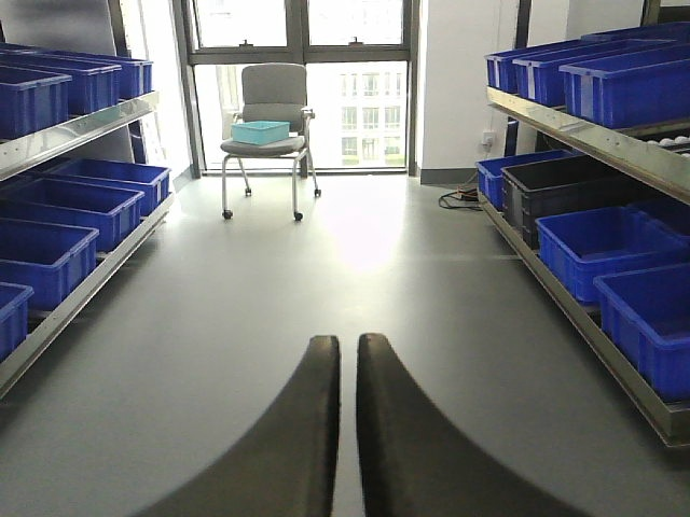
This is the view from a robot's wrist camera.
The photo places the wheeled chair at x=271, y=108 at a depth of 3.5 m.
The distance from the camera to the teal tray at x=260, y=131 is 3.1 m.
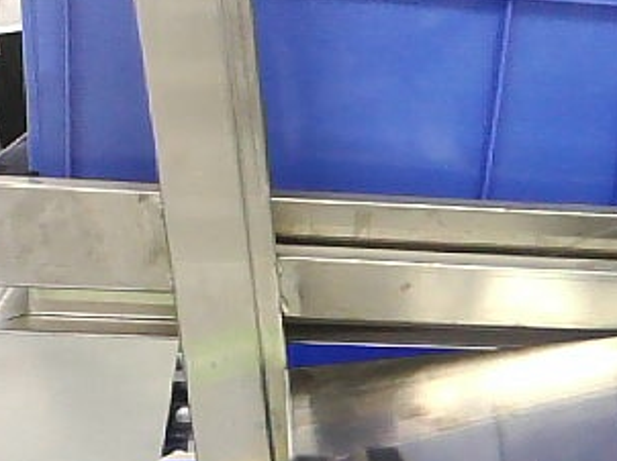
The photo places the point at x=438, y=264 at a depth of 0.6 m.
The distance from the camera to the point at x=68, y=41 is 0.7 m.
